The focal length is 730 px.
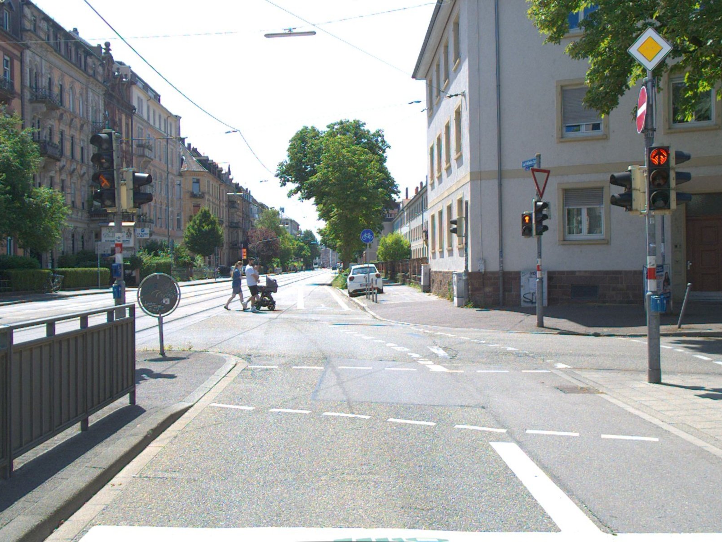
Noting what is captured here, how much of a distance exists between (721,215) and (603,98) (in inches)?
291

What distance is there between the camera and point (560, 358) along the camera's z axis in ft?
40.3

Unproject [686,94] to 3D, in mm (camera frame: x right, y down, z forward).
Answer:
(7651, -3963, 17215)

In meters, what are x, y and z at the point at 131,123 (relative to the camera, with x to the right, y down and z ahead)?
(-23.78, -14.47, 75.04)

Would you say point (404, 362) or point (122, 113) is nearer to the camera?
point (404, 362)

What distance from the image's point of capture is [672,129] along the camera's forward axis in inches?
832

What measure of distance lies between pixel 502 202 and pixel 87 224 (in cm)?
4777

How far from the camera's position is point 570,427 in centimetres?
720

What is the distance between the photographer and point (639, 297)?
70.9 feet

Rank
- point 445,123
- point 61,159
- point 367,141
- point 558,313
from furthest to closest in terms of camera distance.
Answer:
point 367,141 → point 61,159 → point 445,123 → point 558,313

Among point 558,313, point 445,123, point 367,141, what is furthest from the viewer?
point 367,141

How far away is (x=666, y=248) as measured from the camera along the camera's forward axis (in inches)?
840

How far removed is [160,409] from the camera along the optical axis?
7320 millimetres

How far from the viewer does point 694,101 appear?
21081mm

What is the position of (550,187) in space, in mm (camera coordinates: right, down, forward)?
(5861, -2446, 22555)

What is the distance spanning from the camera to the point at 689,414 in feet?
25.3

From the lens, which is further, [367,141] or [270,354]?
[367,141]

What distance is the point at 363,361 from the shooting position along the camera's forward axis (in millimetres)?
11642

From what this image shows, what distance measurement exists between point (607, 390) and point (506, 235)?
13922 mm

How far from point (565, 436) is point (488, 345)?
7393 millimetres

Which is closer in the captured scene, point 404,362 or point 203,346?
point 404,362

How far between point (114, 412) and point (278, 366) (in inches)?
166

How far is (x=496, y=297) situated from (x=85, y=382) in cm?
1817
